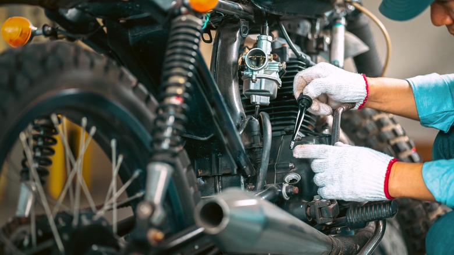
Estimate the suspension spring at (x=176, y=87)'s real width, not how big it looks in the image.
0.04 m

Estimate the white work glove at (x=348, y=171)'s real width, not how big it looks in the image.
0.11 m

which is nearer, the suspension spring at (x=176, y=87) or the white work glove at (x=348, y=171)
the suspension spring

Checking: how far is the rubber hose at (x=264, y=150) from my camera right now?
1.44 m

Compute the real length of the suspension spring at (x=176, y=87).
0.22 m

